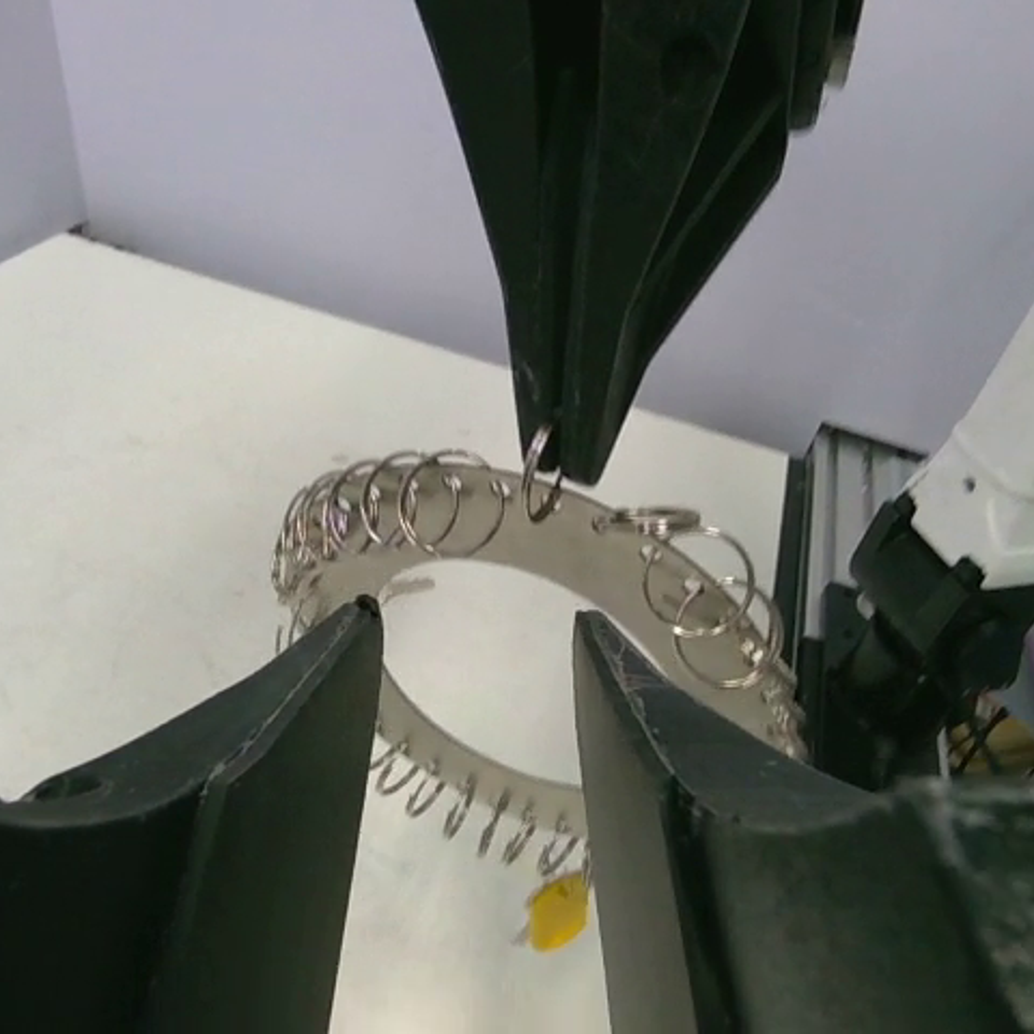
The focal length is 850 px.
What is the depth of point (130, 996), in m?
0.062
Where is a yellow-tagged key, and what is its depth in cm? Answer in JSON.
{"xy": [559, 916], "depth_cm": 38.0}
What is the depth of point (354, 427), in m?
0.642
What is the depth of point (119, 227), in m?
0.835
